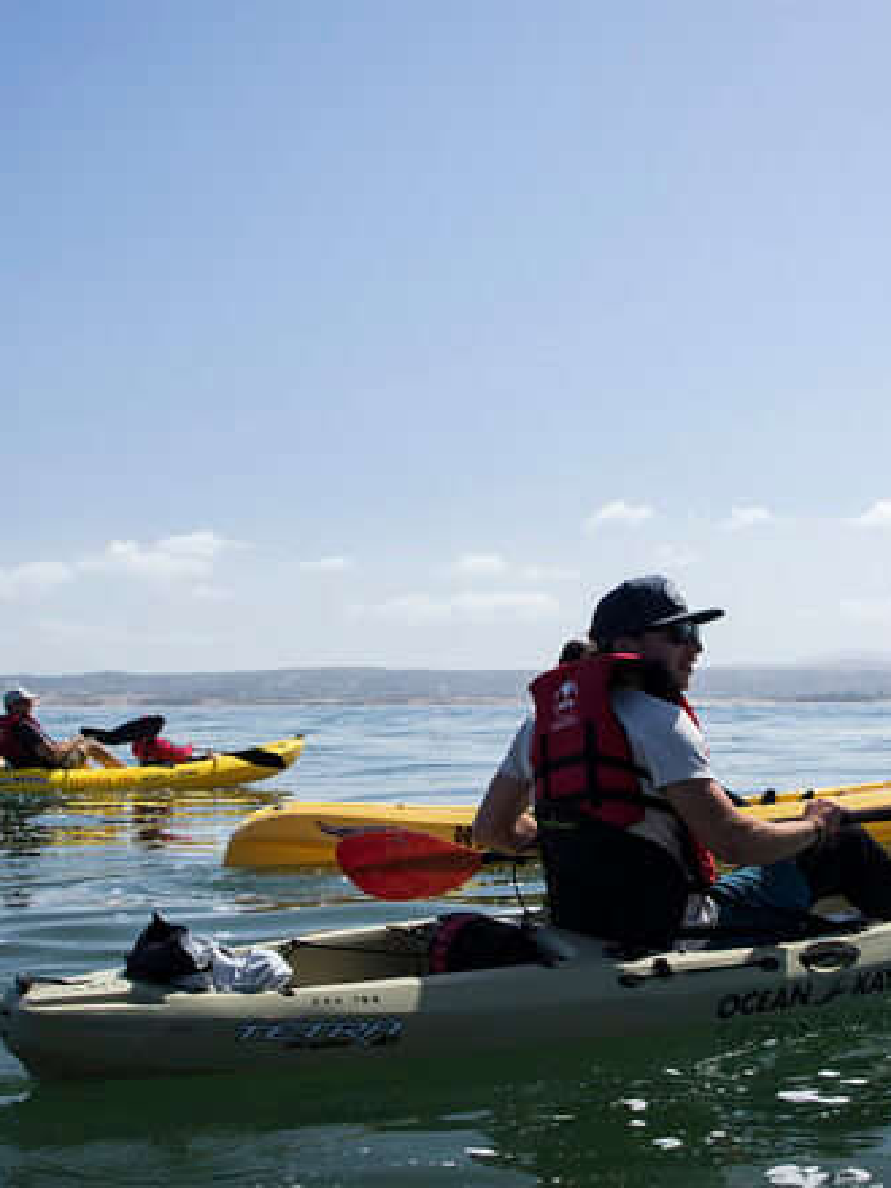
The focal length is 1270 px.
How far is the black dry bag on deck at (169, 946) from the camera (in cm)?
473.0
